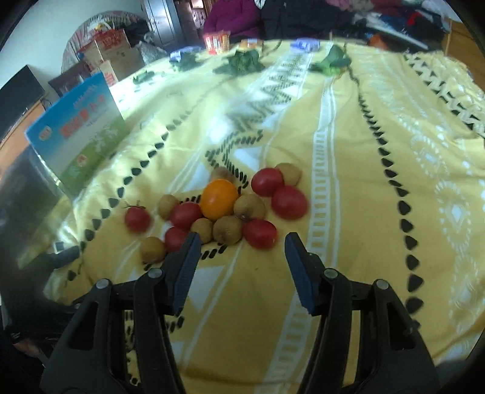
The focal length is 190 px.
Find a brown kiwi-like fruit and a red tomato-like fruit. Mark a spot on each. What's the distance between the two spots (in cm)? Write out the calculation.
Brown kiwi-like fruit: at (228, 229), depth ≈ 14.6 cm
Red tomato-like fruit: at (265, 182), depth ≈ 16.1 cm
Offset in the image plane ≈ 4.9 cm
Depth offset = 16.1 - 14.6 = 1.5 cm
Distance = sqrt(offset in the image plane^2 + depth offset^2) = sqrt(4.9^2 + 1.5^2) = 5.1 cm
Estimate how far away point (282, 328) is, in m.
0.094
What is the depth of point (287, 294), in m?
0.112
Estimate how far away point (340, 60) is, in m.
0.318
